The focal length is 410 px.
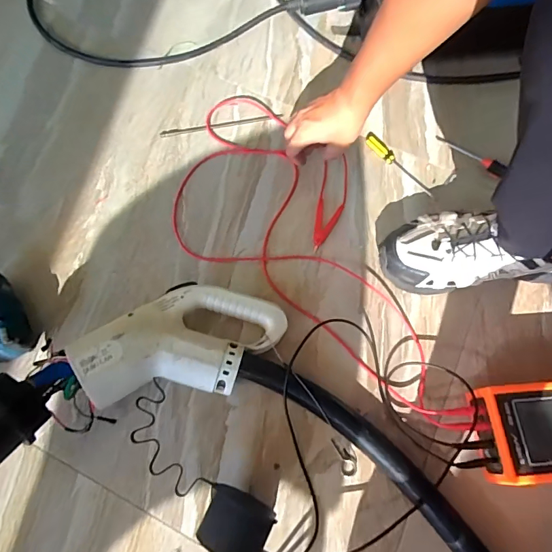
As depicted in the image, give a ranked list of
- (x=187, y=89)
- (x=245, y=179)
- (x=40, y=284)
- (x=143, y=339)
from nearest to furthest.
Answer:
(x=143, y=339), (x=40, y=284), (x=245, y=179), (x=187, y=89)

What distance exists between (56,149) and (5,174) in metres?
0.082

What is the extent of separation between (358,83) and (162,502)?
51.8 centimetres

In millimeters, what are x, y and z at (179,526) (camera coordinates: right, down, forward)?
(-106, 275, 452)

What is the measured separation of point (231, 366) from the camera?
1.517 ft

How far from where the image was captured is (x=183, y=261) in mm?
569

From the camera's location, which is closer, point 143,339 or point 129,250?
point 143,339

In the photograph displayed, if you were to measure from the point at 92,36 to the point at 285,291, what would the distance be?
0.607 meters

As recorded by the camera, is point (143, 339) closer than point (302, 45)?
Yes

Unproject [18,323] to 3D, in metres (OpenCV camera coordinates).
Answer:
(-0.309, 0.057, 0.492)

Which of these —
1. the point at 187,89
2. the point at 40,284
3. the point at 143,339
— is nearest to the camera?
the point at 143,339

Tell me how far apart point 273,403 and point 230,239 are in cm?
23.5

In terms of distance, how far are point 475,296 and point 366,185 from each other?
0.222m

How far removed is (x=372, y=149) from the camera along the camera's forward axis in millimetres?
655

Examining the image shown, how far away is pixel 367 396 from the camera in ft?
1.675

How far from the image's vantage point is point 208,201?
61.2cm

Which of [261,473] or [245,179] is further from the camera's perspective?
[245,179]

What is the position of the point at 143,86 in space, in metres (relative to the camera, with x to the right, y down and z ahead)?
(-0.227, -0.324, 0.703)

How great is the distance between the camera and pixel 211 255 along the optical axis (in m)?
0.580

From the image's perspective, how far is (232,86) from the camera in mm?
707

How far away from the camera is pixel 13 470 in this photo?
0.467m

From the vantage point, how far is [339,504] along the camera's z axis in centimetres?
46.4

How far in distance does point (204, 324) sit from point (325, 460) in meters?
0.221
